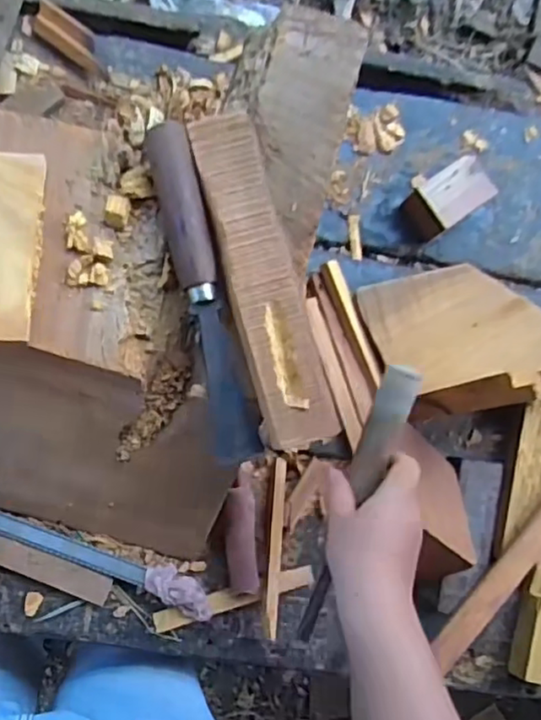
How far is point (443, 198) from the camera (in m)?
0.645
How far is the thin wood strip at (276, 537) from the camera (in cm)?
62.7
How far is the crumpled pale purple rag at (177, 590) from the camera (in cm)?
61.5
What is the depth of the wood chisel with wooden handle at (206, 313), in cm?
48.5
